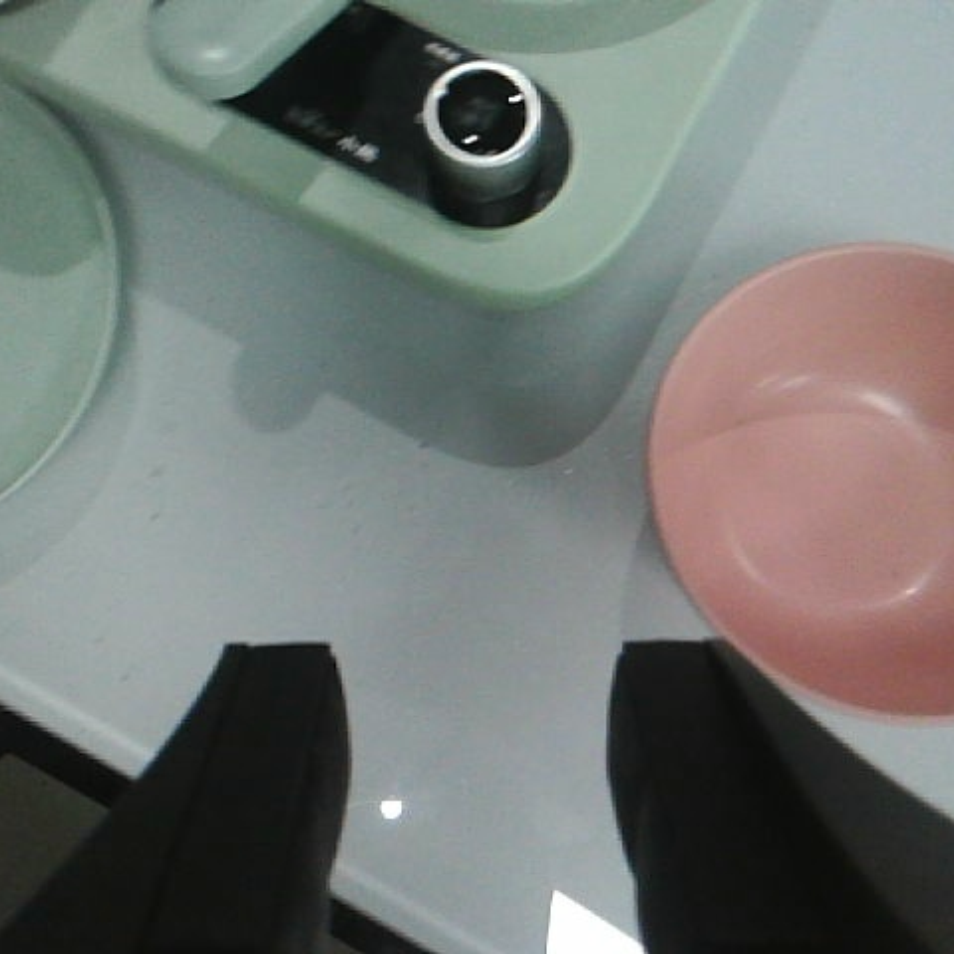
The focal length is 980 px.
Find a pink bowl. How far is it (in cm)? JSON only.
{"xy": [873, 426], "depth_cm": 31.6}
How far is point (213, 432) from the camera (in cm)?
34.3
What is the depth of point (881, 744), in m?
0.317
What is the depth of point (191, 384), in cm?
34.6
